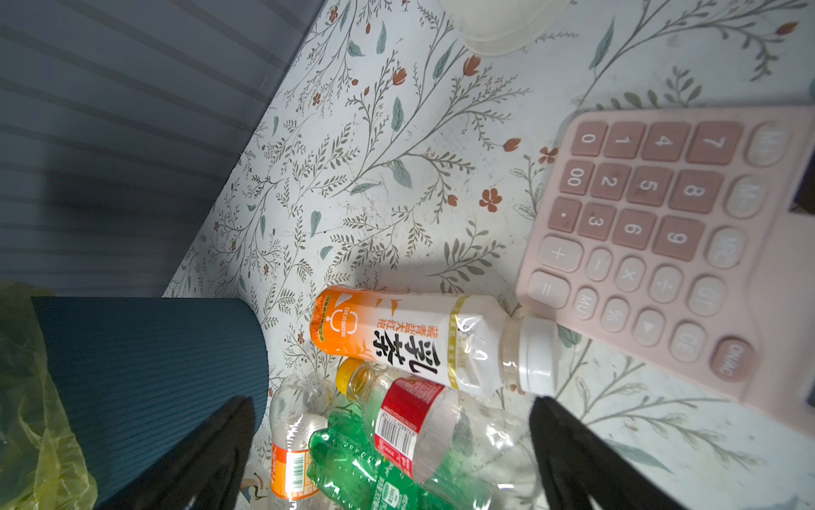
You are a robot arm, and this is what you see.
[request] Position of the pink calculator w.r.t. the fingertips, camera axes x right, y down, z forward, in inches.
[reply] (5.4, -1.8, 1.8)
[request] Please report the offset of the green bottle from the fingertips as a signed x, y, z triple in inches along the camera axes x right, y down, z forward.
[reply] (-1.3, 4.8, 5.6)
